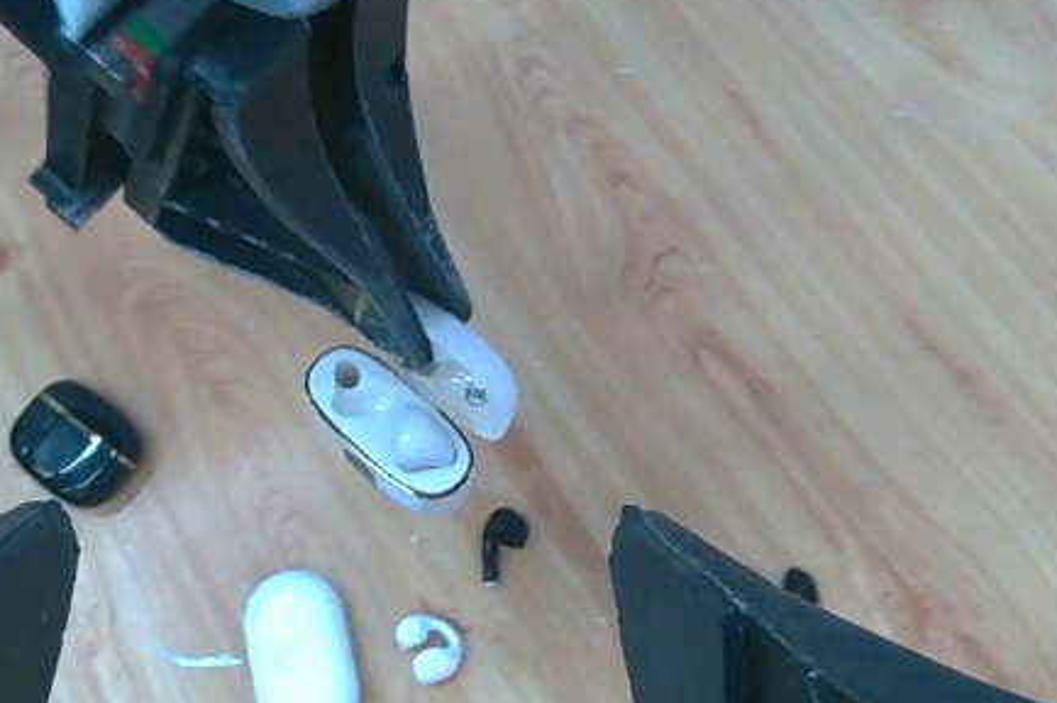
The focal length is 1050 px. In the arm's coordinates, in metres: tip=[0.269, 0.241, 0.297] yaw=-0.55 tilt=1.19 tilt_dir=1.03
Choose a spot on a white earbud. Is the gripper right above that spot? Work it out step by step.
White earbud: at (438, 657)
Going straight down, the gripper lands at: (401, 667)
Offset right in the picture ≈ 0.015 m
Offset up in the picture ≈ 0.002 m
Picture right, in the arm's axes = (cos(yaw), sin(yaw)) = (cos(-0.55), sin(-0.55)) = (0.853, -0.523)
Picture up, in the arm's axes = (-sin(yaw), cos(yaw)) = (0.523, 0.853)
Move = offset right × picture right + offset up × picture up = 0.015 × (0.853, -0.523) + 0.002 × (0.523, 0.853) = (0.014, -0.006) m
Goal = tip + move = (0.269, 0.241) + (0.014, -0.006) = (0.283, 0.235) m
Length of the move = √(0.014² + (-0.006)²) = 0.015 m
Lined up (within 0.02 m)? 0.015 < 0.02, so yes
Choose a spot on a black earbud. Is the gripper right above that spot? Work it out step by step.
Black earbud: at (501, 528)
Going straight down, the gripper lands at: (401, 667)
Offset right in the picture ≈ 0.041 m
Offset up in the picture ≈ 0.053 m
Picture right, in the arm's axes = (cos(yaw), sin(yaw)) = (cos(-0.55), sin(-0.55)) = (0.853, -0.523)
Picture up, in the arm's axes = (-sin(yaw), cos(yaw)) = (0.523, 0.853)
Move = offset right × picture right + offset up × picture up = 0.041 × (0.853, -0.523) + 0.053 × (0.523, 0.853) = (0.063, 0.024) m
Goal = tip + move = (0.269, 0.241) + (0.063, 0.024) = (0.332, 0.265) m
Length of the move = √(0.063² + 0.024²) = 0.067 m
Lined up (within 0.02 m)? 0.067 ≥ 0.02, so no
